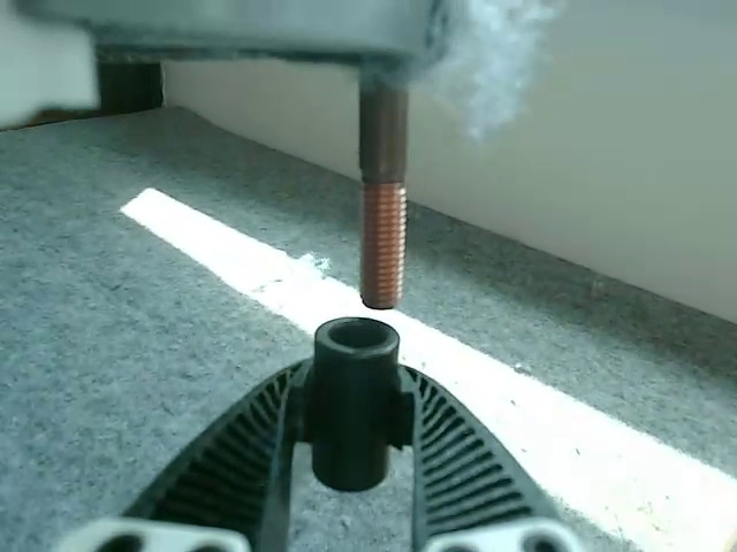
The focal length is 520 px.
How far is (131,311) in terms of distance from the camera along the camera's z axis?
1.113 feet

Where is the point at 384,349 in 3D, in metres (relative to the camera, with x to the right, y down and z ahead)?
(0.001, 0.015, 0.109)

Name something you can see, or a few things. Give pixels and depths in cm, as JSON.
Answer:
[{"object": "black sleeve", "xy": [355, 403], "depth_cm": 11.0}]

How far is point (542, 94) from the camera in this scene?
0.43 metres

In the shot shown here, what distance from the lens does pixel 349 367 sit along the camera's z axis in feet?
0.35

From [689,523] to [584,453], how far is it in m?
0.06

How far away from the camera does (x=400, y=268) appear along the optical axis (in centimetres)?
11.7

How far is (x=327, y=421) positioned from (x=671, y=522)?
0.22 metres

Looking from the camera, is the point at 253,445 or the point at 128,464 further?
the point at 128,464

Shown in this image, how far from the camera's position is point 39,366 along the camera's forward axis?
0.29 meters

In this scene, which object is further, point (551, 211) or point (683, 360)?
point (551, 211)

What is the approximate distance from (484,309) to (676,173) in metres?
0.18

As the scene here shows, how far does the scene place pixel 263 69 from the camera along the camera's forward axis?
1.967 ft

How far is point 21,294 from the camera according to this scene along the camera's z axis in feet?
1.11

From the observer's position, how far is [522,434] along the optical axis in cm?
28.9

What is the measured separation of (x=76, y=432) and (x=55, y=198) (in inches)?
11.18

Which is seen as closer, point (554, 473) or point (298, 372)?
point (298, 372)

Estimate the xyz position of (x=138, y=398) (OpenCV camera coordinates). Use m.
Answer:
(-0.129, 0.065, 0.277)
